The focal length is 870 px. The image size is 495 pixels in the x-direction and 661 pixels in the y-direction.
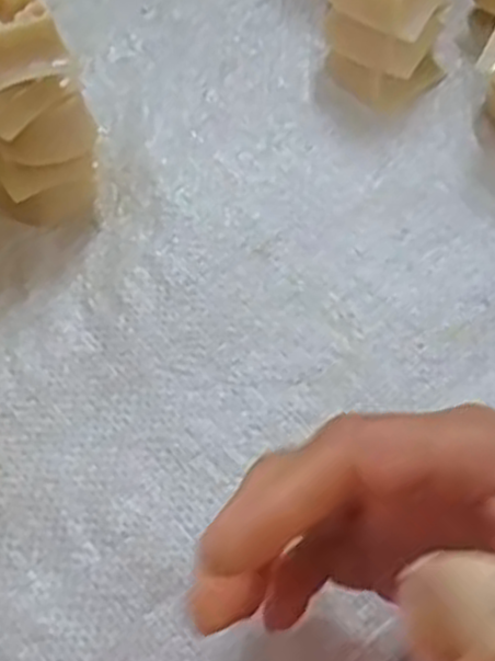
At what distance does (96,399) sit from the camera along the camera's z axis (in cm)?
31.1

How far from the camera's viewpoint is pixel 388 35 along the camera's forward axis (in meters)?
0.370

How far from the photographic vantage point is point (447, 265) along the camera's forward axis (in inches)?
13.81

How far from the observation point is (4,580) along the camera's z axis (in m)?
0.273

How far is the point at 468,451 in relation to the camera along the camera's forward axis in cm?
19.5

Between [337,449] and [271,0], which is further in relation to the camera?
[271,0]

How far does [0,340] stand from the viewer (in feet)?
1.046

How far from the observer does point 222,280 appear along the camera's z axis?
13.44 inches

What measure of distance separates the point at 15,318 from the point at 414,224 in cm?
16.1

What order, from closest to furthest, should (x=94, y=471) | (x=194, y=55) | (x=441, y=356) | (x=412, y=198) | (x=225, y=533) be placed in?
1. (x=225, y=533)
2. (x=94, y=471)
3. (x=441, y=356)
4. (x=412, y=198)
5. (x=194, y=55)

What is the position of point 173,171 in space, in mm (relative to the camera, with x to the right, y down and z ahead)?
(-31, -64, 365)

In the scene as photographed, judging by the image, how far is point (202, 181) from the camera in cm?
36.4

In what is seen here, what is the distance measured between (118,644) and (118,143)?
0.681 ft

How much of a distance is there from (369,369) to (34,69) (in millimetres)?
158

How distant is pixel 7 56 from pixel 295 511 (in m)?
0.195

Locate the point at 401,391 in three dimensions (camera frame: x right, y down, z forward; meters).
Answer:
(0.055, 0.023, 0.318)

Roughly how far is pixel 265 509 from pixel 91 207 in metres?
0.199

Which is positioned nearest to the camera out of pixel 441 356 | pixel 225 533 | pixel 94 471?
pixel 225 533

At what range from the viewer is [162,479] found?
0.296 metres

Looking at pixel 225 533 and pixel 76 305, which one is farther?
pixel 76 305

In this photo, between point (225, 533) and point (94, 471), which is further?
point (94, 471)

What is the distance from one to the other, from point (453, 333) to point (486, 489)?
14.6 cm

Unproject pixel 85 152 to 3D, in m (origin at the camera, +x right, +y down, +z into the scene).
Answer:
(-0.060, -0.065, 0.330)
